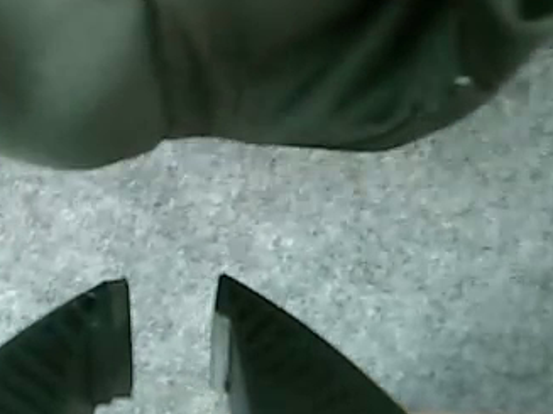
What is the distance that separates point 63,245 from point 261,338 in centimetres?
6.8

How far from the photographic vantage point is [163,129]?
0.374 feet

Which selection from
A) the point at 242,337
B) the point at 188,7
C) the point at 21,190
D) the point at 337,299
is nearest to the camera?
the point at 188,7

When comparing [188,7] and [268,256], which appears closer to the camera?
[188,7]

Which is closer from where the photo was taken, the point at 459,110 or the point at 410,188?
the point at 459,110

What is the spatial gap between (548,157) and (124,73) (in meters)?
0.112

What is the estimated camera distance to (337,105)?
0.114 meters

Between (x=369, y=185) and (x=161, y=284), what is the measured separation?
0.054 m

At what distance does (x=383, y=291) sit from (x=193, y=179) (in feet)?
0.176

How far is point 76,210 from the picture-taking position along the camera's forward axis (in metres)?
0.170

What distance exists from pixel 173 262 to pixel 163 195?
0.018 metres

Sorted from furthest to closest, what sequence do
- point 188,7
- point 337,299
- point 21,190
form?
point 337,299 > point 21,190 > point 188,7

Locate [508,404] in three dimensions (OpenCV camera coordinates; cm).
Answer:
(5.9, 5.1, 21.0)

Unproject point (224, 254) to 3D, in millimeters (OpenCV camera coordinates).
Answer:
(-12, 11, 179)

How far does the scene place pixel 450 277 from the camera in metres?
0.190

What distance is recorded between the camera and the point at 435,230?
0.184 m

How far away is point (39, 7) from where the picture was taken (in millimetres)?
94

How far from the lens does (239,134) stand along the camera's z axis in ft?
0.405

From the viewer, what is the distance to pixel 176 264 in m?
0.179

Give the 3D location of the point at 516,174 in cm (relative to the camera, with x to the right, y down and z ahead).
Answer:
(5.4, -0.7, 18.1)

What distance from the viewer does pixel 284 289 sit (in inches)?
7.26

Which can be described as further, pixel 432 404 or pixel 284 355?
pixel 432 404
